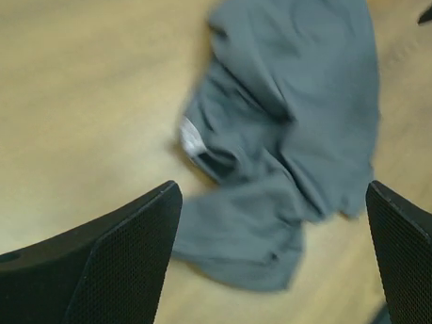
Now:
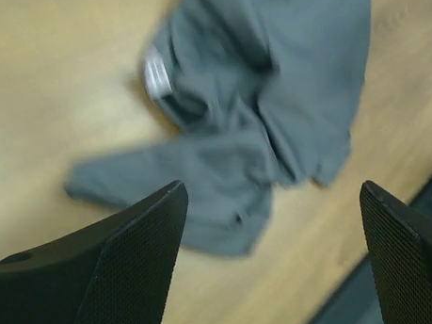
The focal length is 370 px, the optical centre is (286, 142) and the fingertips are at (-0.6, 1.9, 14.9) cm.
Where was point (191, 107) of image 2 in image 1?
[224, 162]
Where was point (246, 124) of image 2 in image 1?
[272, 171]
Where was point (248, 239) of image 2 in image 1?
[285, 274]
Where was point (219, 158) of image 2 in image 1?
[251, 203]
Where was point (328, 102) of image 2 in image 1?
[345, 140]
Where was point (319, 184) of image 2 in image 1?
[347, 216]
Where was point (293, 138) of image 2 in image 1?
[316, 178]
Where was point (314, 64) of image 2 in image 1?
[329, 109]
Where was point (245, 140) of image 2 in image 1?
[272, 185]
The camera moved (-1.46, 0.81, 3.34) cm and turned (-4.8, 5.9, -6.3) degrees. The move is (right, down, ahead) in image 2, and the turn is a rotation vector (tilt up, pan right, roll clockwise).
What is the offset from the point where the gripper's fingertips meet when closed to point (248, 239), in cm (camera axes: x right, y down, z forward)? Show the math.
In image 1: (285, 274)
Lens distortion: small
Without the rotation = (285, 274) rotated by (4.8, -5.9, 6.3) degrees = (235, 238)
Disparity in x = 235 - 248 = -13 px
Pixels from centre = 235 - 286 = -51 px
Depth = (focal length * move right - pixels from centre * move ahead) / disparity = (370 * (-1.46) - (-51) * 3.34) / (-13) = (-540.2 - (-170.34)) / (-13) = -369.86 / (-13) = 28.5 cm
Right of the camera = (x - centre x) * depth / focal length = (248 - 286) * 28.5 / 370 = -2.9 cm
Down from the camera = (y - centre y) * depth / focal length = (239 - 142) * 28.5 / 370 = 7.5 cm
From the fingertips = (right, down, depth) - fingertips = (-2.9, 7.5, 28.5) - (-0.6, 1.9, 14.9) = (-2.3, 5.6, 13.6) cm
If I closed now, would that point be between the fingertips? no
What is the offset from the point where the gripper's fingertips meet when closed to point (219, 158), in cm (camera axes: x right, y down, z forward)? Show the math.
In image 1: (251, 203)
Lens distortion: small
Without the rotation = (251, 203) rotated by (4.8, -5.9, 6.3) degrees = (208, 166)
Disparity in x = 208 - 219 = -11 px
Pixels from centre = 208 - 286 = -78 px
Depth = (focal length * move right - pixels from centre * move ahead) / disparity = (370 * (-1.46) - (-78) * 3.34) / (-11) = (-540.2 - (-260.52)) / (-11) = -279.68 / (-11) = 25.4 cm
Right of the camera = (x - centre x) * depth / focal length = (219 - 286) * 25.4 / 370 = -4.6 cm
Down from the camera = (y - centre y) * depth / focal length = (158 - 142) * 25.4 / 370 = 1.1 cm
From the fingertips = (right, down, depth) - fingertips = (-4.6, 1.1, 25.4) - (-0.6, 1.9, 14.9) = (-4.0, -0.8, 10.5) cm
If I closed now, would that point be between the fingertips? no
